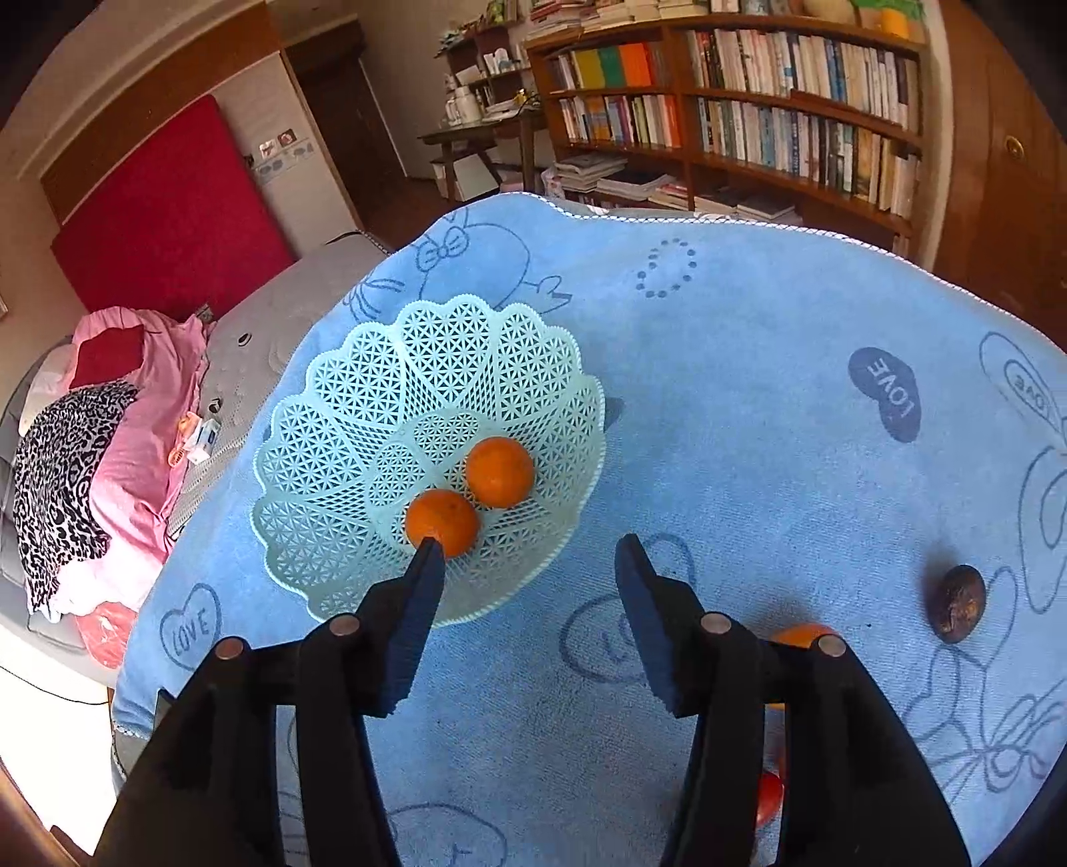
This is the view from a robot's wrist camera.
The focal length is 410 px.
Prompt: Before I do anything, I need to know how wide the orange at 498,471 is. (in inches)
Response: 1.5 in

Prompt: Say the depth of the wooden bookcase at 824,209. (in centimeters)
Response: 87.2 cm

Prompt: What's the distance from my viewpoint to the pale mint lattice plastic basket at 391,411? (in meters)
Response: 0.287 m

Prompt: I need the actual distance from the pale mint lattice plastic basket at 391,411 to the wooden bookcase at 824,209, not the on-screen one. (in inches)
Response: 53.5 in

